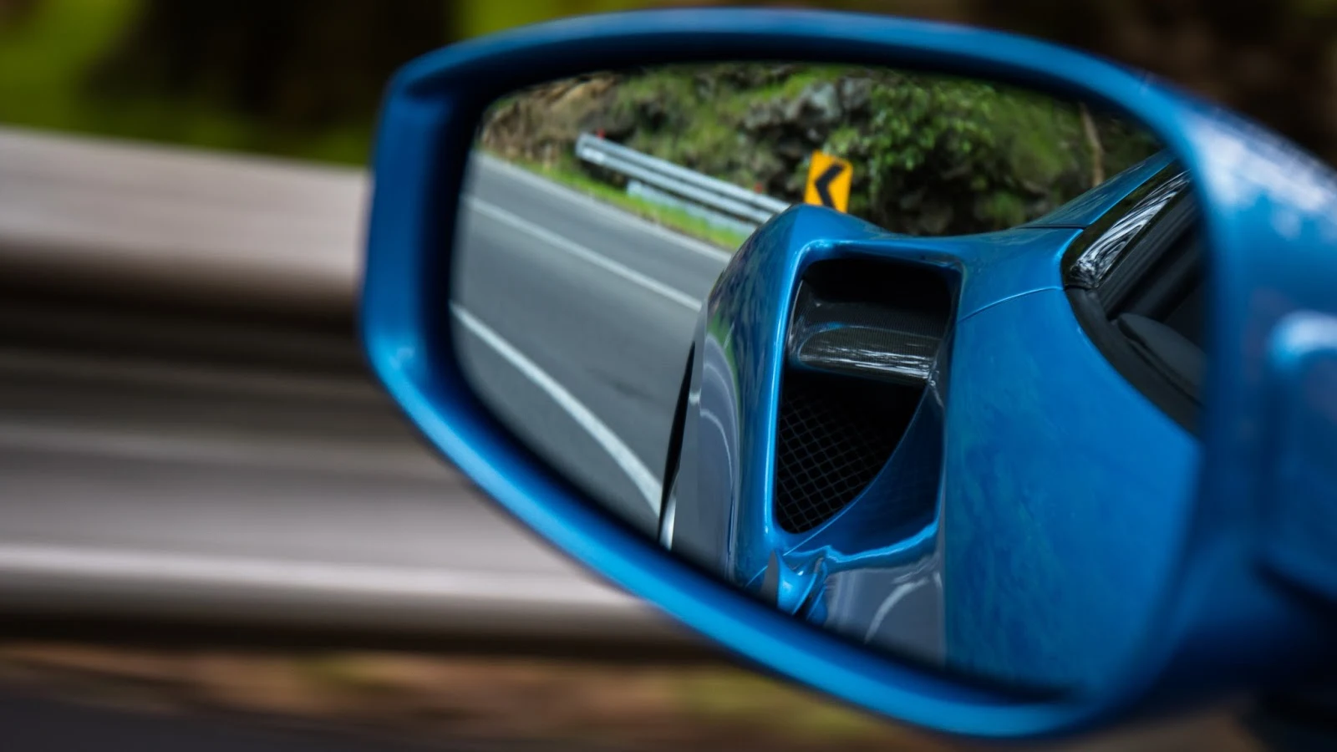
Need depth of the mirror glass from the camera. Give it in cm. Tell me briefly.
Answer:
The mirror glass appears at a camera distance of 45.0 centimetres.
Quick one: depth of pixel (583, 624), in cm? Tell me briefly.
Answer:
Pixel (583, 624) appears at a camera distance of 67.5 centimetres.
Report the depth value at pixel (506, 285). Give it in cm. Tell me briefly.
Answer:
In camera coordinates, pixel (506, 285) has a depth of 53.3 centimetres.
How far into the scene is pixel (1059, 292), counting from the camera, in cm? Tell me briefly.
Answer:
The distance between the lens and pixel (1059, 292) is 42.4 centimetres.
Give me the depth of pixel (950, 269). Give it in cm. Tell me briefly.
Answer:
Pixel (950, 269) is at a depth of 44.3 centimetres.
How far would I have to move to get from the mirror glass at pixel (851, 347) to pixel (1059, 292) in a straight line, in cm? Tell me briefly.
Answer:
Going straight from the mirror glass at pixel (851, 347) to pixel (1059, 292) covers 5.0 centimetres.
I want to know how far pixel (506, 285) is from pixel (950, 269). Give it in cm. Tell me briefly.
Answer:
Measured point to point, pixel (506, 285) and pixel (950, 269) are 13.8 centimetres apart.
